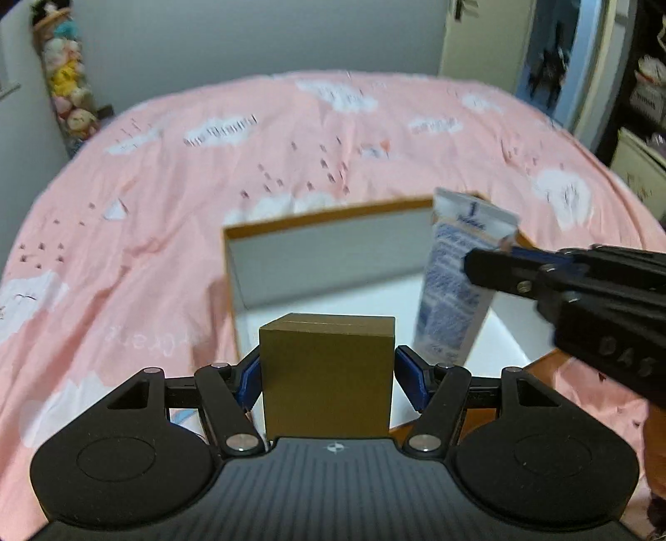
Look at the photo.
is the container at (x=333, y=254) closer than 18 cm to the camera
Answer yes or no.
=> No
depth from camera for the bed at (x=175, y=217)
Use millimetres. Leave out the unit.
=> 424
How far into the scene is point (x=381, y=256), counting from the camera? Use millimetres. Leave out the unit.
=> 349
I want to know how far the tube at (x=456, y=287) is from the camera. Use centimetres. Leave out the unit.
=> 15.5
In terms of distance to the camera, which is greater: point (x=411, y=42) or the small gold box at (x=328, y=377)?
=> point (x=411, y=42)
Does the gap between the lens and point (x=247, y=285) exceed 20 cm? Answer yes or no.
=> Yes
